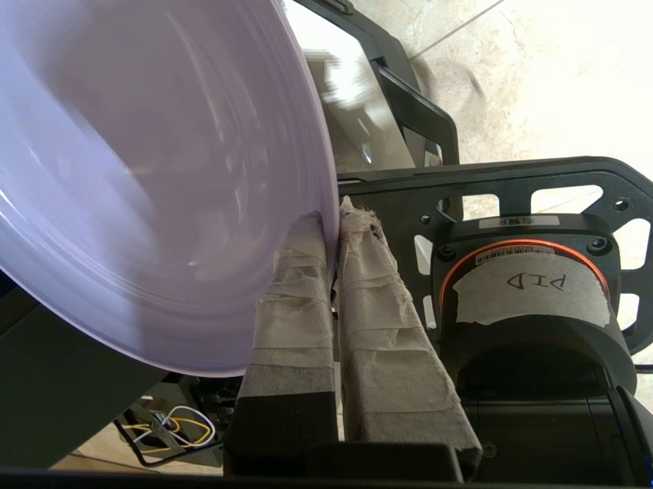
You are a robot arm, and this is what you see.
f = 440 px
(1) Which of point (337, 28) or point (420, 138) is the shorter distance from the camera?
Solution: point (337, 28)
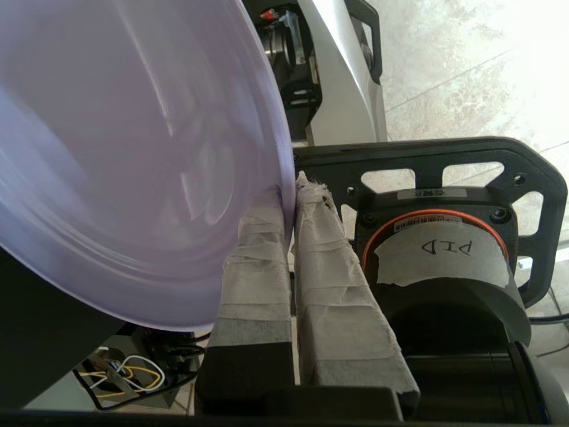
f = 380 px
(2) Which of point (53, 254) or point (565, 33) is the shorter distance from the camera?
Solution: point (53, 254)
